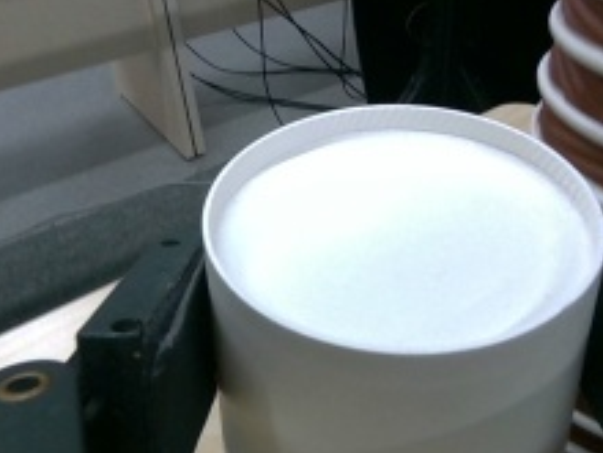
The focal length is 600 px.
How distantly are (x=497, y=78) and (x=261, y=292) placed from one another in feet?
4.514

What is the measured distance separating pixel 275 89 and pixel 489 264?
181.8 cm

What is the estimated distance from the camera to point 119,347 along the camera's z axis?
7.1 cm

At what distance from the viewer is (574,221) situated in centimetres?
8.5

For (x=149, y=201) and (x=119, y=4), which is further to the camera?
(x=149, y=201)

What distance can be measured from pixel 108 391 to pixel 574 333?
0.059 metres

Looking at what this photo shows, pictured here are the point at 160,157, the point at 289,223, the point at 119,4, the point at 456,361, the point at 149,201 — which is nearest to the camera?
the point at 456,361

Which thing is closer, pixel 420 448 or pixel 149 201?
pixel 420 448

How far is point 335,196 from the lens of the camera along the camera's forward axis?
3.63 inches

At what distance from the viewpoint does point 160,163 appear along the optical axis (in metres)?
1.647

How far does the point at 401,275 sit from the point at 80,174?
5.469ft

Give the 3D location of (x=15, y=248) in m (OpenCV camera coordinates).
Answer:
(-0.658, 0.050, 1.422)

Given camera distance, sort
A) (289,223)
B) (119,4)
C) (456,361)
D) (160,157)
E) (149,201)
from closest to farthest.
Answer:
(456,361) → (289,223) → (119,4) → (149,201) → (160,157)

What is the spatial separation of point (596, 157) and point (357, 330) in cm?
8.3

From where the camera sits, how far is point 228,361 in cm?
8.4

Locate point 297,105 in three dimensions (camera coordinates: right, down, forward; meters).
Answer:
(-0.010, -0.361, 1.788)

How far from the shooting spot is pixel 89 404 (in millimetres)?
73

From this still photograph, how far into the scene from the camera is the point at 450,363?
6.8 cm

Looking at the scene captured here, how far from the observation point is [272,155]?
0.098 meters

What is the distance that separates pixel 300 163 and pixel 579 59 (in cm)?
6.9

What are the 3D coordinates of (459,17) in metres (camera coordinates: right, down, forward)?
(0.326, -0.430, 1.202)

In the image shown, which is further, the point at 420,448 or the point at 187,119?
the point at 187,119

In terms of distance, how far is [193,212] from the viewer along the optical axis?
1.490 m
